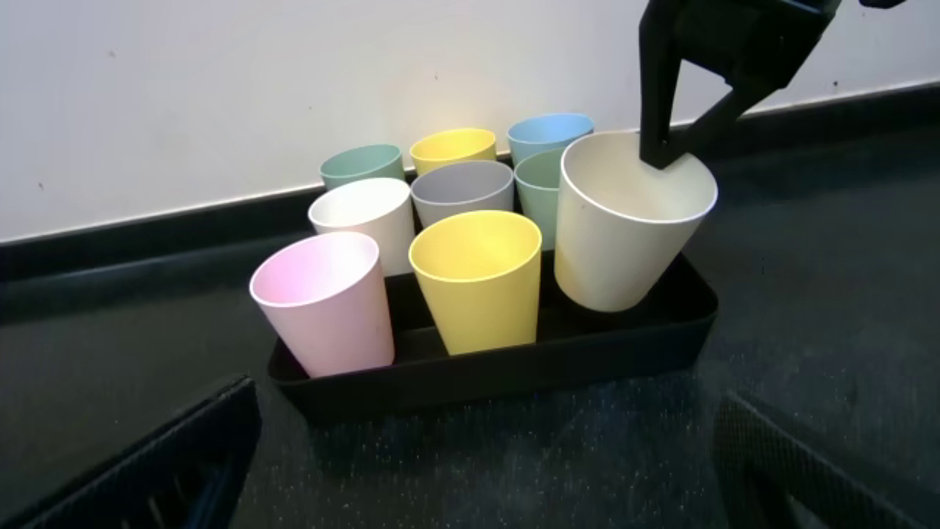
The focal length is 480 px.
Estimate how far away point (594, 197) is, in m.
0.280
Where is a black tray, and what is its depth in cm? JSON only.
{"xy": [485, 366], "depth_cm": 27.3}
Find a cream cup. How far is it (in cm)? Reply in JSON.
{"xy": [633, 232], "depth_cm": 23.2}
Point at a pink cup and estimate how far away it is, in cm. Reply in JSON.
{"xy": [325, 300], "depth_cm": 25.5}
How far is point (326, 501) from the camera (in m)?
0.252
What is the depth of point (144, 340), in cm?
40.9
